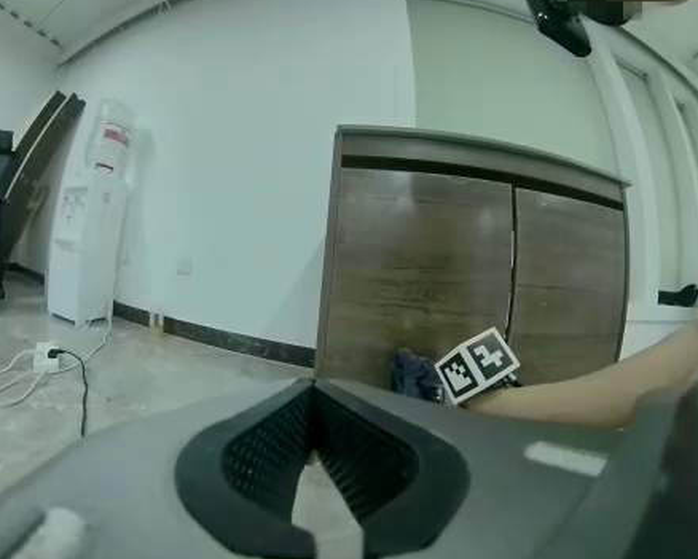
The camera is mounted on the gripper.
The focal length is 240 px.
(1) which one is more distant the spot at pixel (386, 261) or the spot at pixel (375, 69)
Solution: The spot at pixel (375, 69)
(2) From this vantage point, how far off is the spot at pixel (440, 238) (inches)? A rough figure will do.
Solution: 18 inches
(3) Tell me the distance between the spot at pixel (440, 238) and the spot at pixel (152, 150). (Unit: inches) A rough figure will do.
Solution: 61 inches
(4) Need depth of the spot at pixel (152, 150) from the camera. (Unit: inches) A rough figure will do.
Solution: 39 inches
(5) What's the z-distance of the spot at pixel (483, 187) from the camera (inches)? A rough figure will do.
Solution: 18 inches
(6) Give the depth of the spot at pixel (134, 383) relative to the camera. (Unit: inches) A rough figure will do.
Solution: 22 inches
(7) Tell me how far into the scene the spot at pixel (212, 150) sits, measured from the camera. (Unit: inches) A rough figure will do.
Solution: 39 inches
